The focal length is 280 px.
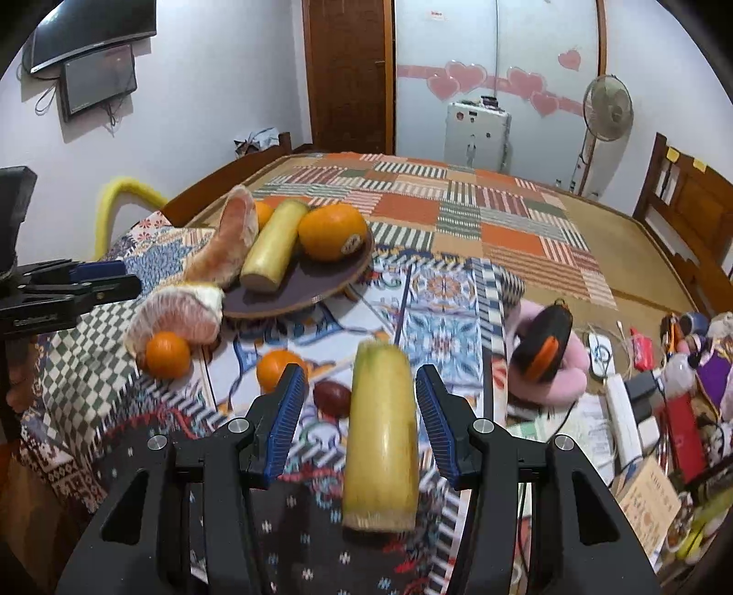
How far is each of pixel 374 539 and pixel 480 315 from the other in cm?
18.7

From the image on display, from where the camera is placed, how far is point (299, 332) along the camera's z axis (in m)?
0.220

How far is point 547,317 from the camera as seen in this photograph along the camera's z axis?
342 millimetres

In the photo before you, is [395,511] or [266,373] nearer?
[395,511]

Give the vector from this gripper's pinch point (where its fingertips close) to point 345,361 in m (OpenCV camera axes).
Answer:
(-0.010, 0.005, 0.071)

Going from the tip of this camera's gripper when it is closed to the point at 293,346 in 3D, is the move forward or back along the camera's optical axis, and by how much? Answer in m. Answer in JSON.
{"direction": "forward", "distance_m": 0.080}

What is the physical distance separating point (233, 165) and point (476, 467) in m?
1.169

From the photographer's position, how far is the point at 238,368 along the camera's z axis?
195 millimetres

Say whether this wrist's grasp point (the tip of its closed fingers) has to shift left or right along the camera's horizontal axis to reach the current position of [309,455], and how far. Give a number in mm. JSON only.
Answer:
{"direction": "left", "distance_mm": 30}

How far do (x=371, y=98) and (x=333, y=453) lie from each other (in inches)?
108.03

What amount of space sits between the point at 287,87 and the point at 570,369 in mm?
2821

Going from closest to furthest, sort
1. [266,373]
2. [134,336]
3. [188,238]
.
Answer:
[266,373], [134,336], [188,238]

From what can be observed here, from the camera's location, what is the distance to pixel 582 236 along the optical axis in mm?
690

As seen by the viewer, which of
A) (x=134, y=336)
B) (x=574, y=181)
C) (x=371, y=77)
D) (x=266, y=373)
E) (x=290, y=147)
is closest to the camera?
(x=266, y=373)

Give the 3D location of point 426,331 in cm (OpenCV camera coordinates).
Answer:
(5.3, 2.2, 21.7)

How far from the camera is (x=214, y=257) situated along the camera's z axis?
22.7 centimetres

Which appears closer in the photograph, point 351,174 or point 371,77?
point 351,174

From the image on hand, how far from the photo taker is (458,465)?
0.213 feet

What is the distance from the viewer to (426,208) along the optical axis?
77.0cm

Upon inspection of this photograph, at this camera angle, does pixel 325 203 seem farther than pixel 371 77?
No

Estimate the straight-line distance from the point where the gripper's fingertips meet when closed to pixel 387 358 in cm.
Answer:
3.5

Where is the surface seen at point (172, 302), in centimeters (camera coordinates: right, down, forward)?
(-15.0, -0.1, 19.4)

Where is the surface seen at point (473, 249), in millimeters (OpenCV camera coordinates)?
(272, -128, 621)

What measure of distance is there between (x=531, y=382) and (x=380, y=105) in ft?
8.548

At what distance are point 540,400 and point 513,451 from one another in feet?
1.124

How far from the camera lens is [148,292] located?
0.893 feet

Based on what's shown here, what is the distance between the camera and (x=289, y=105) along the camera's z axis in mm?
2125
